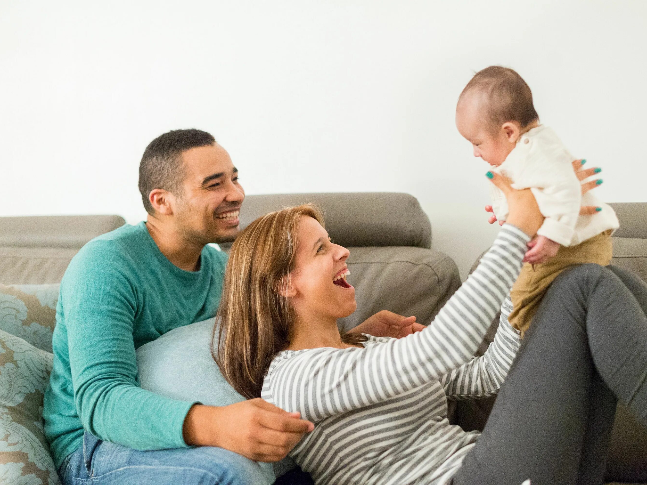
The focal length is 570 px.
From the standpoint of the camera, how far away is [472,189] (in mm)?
1838

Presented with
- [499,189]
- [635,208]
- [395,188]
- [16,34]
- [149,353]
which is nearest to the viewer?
[499,189]

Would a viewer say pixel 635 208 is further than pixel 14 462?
Yes

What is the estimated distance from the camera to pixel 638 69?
1646 millimetres

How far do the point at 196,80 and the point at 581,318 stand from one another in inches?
66.1

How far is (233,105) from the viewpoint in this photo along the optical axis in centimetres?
209

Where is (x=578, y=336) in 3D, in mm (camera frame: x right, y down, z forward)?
(407, 150, 895)

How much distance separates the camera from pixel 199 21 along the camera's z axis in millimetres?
2094

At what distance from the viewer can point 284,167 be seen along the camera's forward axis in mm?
2048

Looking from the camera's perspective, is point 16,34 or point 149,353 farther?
point 16,34

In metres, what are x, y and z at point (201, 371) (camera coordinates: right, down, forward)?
(-0.26, 0.27, 1.20)

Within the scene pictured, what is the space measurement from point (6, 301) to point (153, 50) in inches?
43.8

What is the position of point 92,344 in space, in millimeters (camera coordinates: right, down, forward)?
(-476, 212, 1179)

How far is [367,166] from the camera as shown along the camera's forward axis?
1.95 m

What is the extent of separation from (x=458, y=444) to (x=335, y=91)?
4.18 feet

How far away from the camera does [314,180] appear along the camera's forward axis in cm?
201

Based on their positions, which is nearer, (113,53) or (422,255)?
(422,255)

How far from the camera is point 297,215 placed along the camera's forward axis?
125cm

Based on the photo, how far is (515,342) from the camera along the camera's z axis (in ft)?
3.86

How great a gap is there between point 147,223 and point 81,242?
60 cm

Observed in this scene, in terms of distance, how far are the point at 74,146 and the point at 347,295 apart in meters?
1.60

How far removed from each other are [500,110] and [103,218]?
1545mm

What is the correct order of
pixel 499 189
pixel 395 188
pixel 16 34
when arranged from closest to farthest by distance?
pixel 499 189 → pixel 395 188 → pixel 16 34
